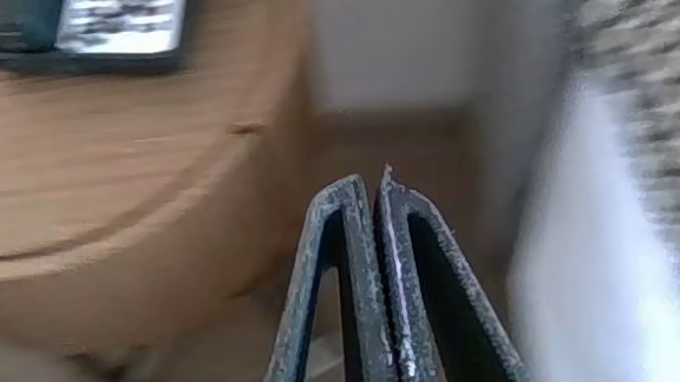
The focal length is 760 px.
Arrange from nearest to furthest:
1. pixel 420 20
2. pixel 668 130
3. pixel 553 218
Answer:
1. pixel 668 130
2. pixel 553 218
3. pixel 420 20

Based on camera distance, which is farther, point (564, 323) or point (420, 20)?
point (420, 20)

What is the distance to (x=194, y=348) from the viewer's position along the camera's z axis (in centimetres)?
104.7

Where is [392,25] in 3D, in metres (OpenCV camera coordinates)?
(0.063, -0.205, 0.966)

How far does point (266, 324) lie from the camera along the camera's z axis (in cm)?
105.2

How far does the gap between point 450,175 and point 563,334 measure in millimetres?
630

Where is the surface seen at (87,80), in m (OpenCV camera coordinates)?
(-0.184, -0.080, 0.547)

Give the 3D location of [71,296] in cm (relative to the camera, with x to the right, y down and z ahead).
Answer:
(-17.5, 6.9, 48.3)

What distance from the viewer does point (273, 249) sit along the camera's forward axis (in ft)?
1.927

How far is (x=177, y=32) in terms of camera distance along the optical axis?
1.691 ft

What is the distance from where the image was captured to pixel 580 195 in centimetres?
49.0

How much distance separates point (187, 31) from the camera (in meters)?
0.524

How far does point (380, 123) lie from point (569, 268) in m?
0.687

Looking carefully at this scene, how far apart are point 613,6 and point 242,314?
0.768m

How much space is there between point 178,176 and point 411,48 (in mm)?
575

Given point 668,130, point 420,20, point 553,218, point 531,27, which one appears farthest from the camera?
point 420,20

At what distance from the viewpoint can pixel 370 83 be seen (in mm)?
1077

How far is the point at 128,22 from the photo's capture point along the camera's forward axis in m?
0.521

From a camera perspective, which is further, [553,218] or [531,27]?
[553,218]

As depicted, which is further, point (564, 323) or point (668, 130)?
point (564, 323)

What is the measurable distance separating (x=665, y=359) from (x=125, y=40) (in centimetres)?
38.5

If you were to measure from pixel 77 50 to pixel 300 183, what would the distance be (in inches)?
7.36

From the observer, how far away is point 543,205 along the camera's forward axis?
2.064ft
